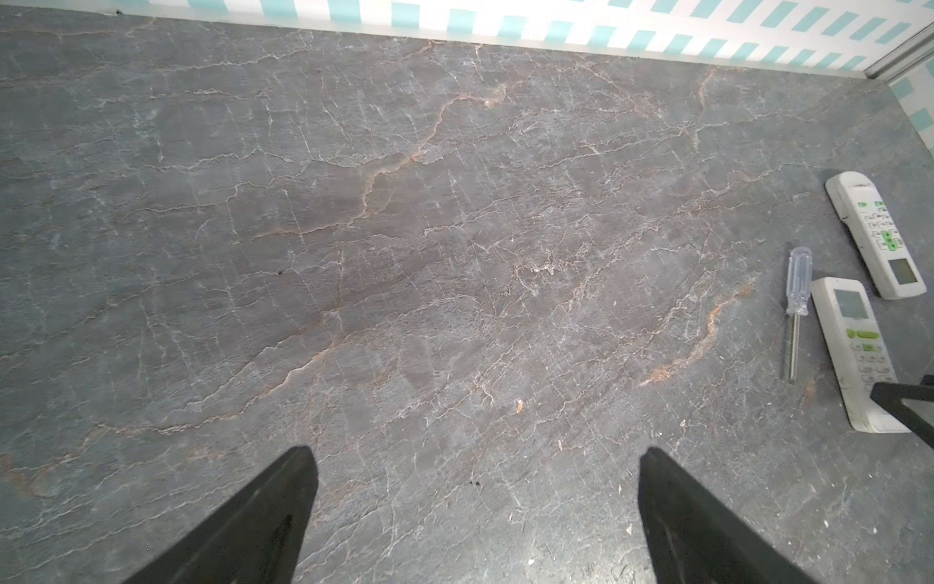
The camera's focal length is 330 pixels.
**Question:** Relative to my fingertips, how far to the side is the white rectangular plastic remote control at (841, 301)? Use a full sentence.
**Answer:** To line the gripper up with the white rectangular plastic remote control at (841, 301), it needs to move 380 mm to the right.

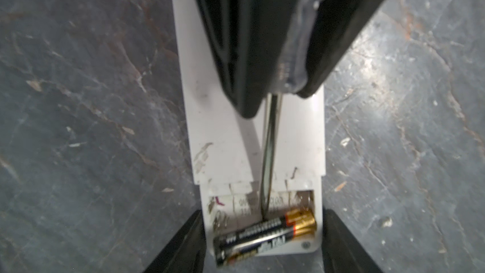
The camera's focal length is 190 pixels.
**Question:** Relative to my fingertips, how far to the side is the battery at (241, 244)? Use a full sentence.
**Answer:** To line the gripper up with the battery at (241, 244), it needs to move 8 mm to the left.

